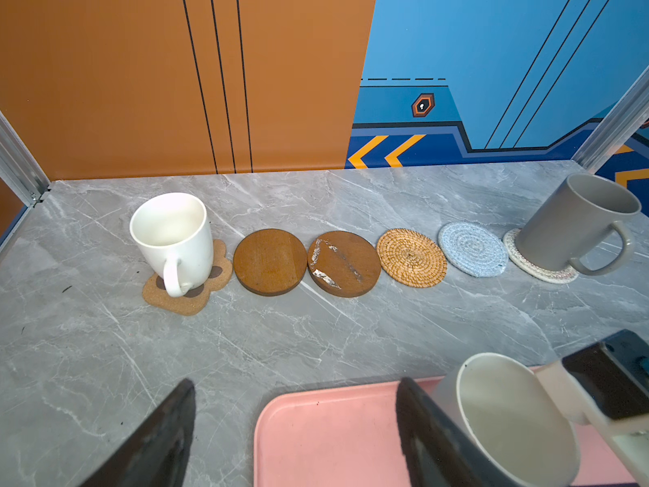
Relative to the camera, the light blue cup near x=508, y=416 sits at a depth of 0.26 meters.
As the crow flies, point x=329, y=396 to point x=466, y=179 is 0.50 meters.
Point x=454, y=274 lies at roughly 0.44 meters from the camera.
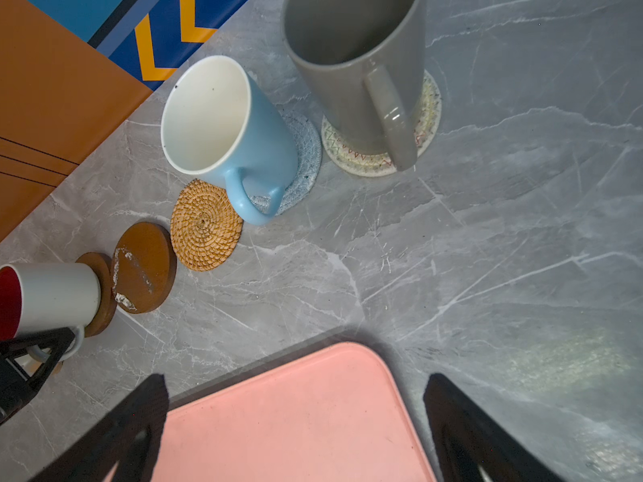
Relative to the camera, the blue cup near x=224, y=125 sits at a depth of 0.23 meters.
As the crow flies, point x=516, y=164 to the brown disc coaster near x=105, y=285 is 0.47 meters.
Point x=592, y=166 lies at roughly 0.20 meters from the camera.
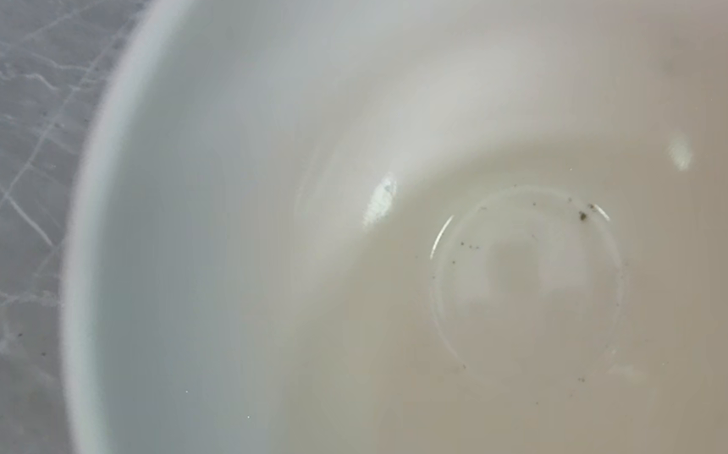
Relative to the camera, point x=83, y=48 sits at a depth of 0.18 meters.
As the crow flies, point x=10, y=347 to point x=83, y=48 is 0.08 meters.
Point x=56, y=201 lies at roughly 0.18 meters from the camera.
